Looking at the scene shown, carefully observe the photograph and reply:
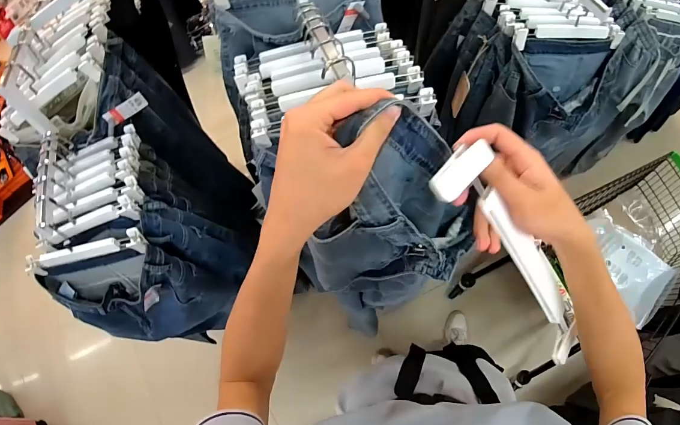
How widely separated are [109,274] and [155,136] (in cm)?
29.9

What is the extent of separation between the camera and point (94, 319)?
0.669 m

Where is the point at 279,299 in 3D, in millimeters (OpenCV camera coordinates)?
(-55, 77, 320)

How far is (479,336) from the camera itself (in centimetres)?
141.8

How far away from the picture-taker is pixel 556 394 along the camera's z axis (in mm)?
1175

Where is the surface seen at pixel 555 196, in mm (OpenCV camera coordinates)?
(192, -13, 290)

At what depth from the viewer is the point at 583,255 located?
297mm

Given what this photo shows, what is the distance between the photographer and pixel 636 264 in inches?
37.52

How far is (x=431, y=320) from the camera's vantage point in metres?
1.567

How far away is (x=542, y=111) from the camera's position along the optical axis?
2.520 feet

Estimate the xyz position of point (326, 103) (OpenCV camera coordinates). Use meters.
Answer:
(-0.011, -0.078, 0.260)

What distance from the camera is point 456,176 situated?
11.56 inches

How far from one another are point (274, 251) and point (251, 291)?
0.057 meters

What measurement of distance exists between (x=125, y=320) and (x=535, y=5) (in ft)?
3.905

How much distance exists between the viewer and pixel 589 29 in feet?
1.978
